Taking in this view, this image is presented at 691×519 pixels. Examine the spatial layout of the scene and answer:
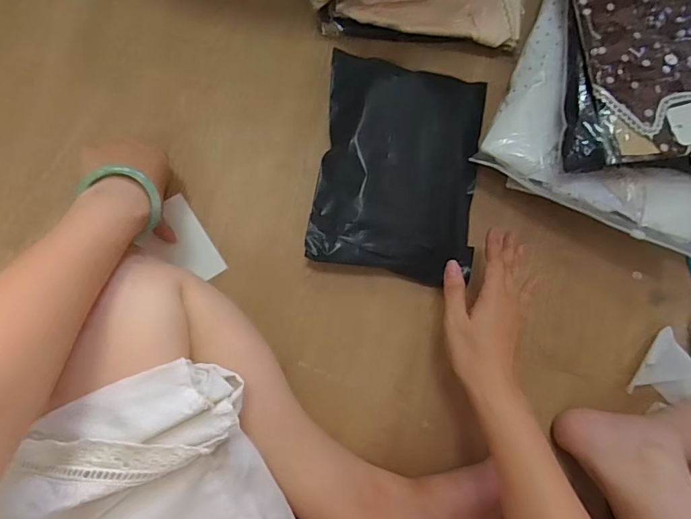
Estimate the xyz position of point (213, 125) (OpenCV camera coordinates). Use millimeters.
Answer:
(-152, -155, 536)

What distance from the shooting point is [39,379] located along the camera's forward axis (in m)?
0.27

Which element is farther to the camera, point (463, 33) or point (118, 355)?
point (463, 33)

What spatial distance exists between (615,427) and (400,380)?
0.756 ft

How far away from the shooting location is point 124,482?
1.041 ft

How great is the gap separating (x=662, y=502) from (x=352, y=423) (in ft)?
0.95

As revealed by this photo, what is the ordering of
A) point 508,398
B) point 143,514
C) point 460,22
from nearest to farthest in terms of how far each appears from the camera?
1. point 143,514
2. point 508,398
3. point 460,22

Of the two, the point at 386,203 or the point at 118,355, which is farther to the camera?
the point at 386,203

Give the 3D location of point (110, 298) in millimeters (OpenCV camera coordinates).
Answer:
(-180, 30, 356)

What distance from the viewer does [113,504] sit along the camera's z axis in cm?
31.9

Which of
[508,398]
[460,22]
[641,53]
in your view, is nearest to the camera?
[508,398]

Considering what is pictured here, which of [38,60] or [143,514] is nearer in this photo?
[143,514]

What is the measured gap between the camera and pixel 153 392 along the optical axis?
1.102 ft

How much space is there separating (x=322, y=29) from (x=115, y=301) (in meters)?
0.39

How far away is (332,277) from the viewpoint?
525 mm

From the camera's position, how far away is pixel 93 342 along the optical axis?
0.34 meters

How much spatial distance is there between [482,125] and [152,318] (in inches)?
16.54

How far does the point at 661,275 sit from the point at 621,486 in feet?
0.86

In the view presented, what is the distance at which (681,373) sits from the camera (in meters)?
0.55

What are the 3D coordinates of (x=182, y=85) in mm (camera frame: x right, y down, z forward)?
(-189, -201, 538)

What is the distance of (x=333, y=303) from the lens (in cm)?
52.4

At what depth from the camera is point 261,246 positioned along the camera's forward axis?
0.53 m

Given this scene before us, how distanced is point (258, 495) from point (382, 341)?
0.21 metres
